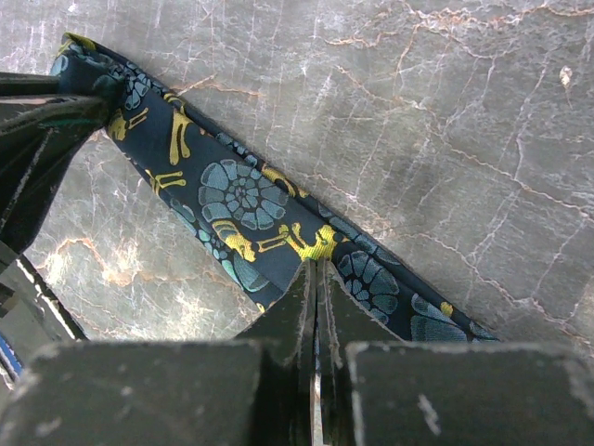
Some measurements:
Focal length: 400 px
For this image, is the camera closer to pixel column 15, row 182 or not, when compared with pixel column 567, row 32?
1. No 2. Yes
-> 1.
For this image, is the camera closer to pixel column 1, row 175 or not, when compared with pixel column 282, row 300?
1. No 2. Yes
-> 1.
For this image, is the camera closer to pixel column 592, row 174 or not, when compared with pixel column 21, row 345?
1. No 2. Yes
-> 2.
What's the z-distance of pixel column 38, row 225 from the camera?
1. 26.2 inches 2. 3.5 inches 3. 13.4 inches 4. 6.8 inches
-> 4.
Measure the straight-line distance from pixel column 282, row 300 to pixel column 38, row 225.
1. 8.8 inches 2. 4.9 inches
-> 2.
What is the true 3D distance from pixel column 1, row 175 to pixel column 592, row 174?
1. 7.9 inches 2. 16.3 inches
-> 1.
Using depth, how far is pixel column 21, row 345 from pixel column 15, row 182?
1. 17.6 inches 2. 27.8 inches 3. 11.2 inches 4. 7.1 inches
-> 4.
